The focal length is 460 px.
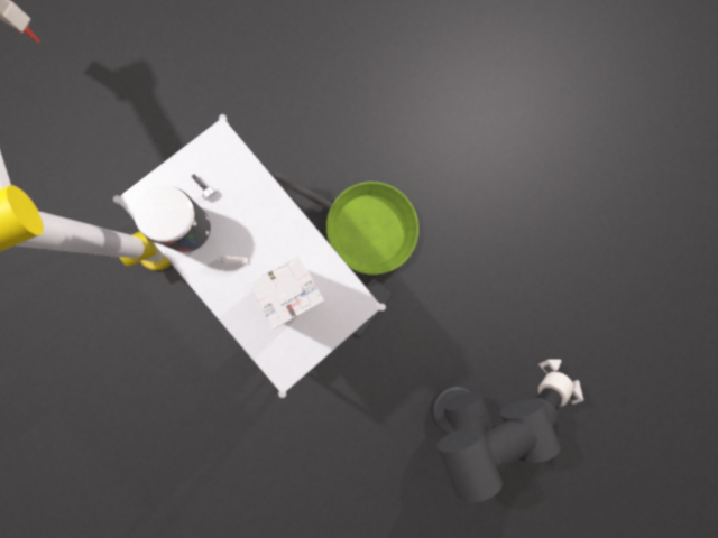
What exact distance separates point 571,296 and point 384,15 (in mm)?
936

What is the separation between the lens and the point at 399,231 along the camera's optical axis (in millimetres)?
1244

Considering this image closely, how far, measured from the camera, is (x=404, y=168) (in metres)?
1.260

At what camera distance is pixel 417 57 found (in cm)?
128.4

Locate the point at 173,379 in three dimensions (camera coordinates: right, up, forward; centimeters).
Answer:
(-46.6, -27.8, 113.7)

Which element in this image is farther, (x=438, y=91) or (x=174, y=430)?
(x=438, y=91)

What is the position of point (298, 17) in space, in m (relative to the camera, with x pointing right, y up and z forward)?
(-0.163, 0.683, 1.239)

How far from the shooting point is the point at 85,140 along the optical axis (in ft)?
3.728

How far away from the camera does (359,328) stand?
120.8 centimetres

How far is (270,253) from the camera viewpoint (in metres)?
0.761

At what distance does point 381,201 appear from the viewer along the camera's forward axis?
124.1cm

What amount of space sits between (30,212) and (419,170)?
3.132ft

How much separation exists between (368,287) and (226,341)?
15.44 inches

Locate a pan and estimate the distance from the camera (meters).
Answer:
[367,224], 1.231 meters

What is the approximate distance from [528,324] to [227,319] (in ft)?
2.861

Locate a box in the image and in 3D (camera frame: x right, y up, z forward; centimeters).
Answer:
(285,291), at (-9.2, -2.9, 57.0)

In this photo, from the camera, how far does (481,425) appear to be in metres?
1.039

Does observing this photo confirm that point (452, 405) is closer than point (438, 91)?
Yes

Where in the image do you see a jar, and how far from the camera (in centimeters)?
(172, 219), 60.7 centimeters

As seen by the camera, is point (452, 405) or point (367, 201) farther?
point (367, 201)
